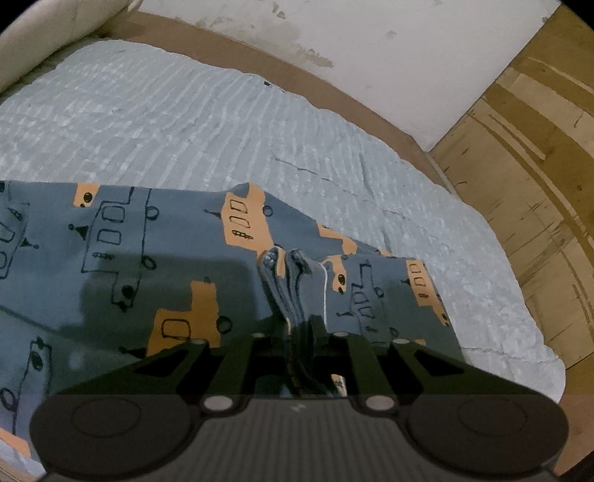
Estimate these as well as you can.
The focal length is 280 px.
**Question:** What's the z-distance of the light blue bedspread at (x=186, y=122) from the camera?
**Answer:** Approx. 0.282m

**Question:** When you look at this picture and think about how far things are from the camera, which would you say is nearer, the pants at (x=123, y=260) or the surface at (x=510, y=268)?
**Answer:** The pants at (x=123, y=260)

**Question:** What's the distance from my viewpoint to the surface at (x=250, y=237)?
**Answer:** Approx. 0.205m

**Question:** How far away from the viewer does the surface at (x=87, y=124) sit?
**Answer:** Approx. 0.198m

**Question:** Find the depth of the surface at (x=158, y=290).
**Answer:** Approx. 0.143m

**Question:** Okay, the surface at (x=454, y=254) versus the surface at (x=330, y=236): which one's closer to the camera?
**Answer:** The surface at (x=330, y=236)

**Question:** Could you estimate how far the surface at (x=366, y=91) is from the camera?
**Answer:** Approx. 1.196m

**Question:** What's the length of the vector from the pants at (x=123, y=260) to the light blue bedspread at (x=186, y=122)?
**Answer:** Approx. 0.218m

